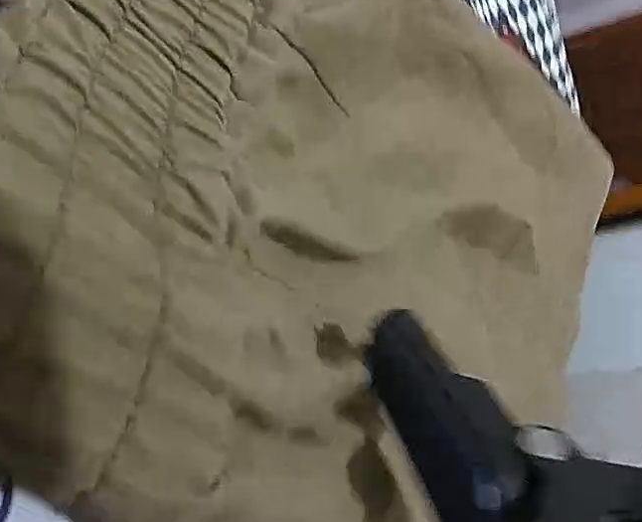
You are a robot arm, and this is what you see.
Q1. camera to the spot at (577, 89) longer than camera to the spot at (601, 433)?
A1. yes

Q2. The spot at (320, 54) is further than the spot at (110, 378) by how much in inches?
A2. 2.7 in

Q3. Say how far the spot at (601, 433) is from the spot at (92, 379). In inches, please.
A3. 41.3 in

Q4. Which object has the greater depth, the spot at (431, 138) or the spot at (190, 382)?
A4. the spot at (431, 138)

Q5. Now find how far the spot at (320, 54) is from the spot at (190, 382). In inches, please.
A5. 4.1 in

Q6. Tell me how far into the scene the spot at (92, 379) sits, measured from the camera. In inches, please.
A6. 3.9 in

